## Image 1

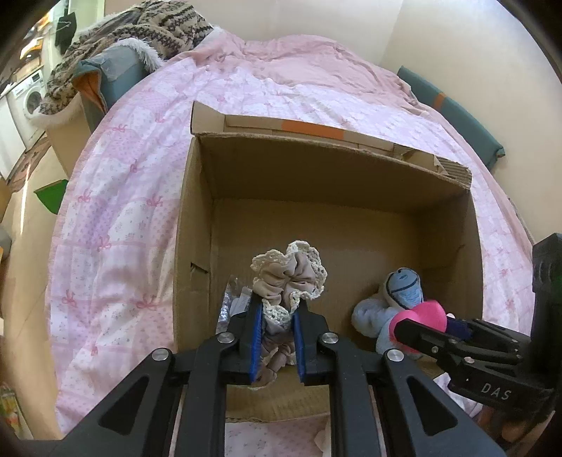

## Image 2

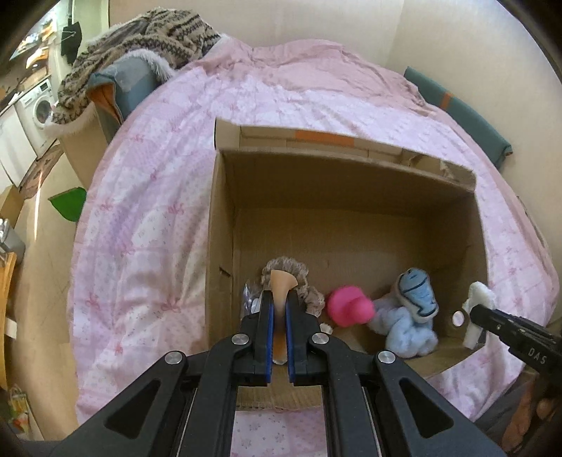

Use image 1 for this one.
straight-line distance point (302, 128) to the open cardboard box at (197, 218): 231 mm
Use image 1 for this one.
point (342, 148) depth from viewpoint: 142 mm
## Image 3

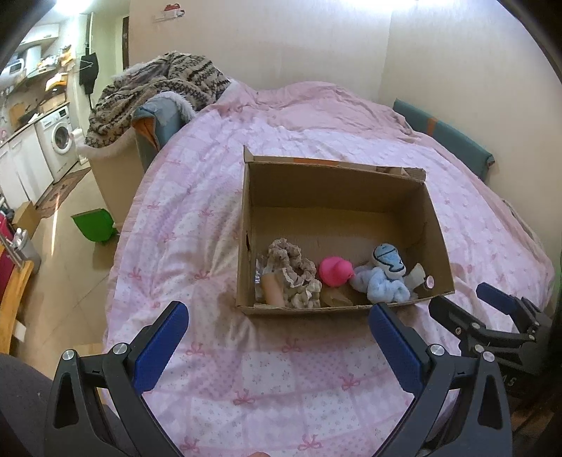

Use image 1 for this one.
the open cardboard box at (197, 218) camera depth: 151 mm
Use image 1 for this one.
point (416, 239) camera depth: 260 mm
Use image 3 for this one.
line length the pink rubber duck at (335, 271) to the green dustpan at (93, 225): 1148 mm
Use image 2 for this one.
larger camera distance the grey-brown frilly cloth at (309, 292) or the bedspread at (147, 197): the bedspread
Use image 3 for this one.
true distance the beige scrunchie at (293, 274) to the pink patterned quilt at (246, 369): 137 mm
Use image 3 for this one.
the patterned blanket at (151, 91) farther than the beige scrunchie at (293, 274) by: 180 mm
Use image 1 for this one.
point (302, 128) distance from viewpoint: 296 mm
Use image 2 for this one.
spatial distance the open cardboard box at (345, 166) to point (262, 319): 134 mm
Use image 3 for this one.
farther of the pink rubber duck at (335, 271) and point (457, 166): point (457, 166)
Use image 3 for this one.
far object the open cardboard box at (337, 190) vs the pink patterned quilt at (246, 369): the open cardboard box
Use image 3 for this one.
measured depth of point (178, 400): 180 mm
